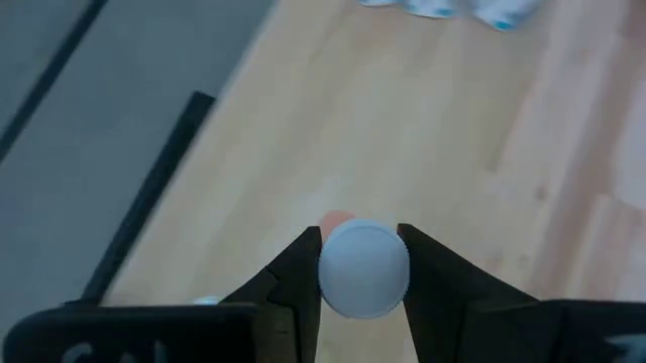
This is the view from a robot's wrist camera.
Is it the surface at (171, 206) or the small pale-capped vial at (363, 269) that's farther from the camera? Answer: surface at (171, 206)
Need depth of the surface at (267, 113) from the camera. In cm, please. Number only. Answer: 24.4
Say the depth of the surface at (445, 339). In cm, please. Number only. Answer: 7.1
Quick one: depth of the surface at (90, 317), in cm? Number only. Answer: 3.5
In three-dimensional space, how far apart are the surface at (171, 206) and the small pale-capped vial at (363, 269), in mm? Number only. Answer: 190
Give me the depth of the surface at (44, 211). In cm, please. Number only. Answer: 116.0
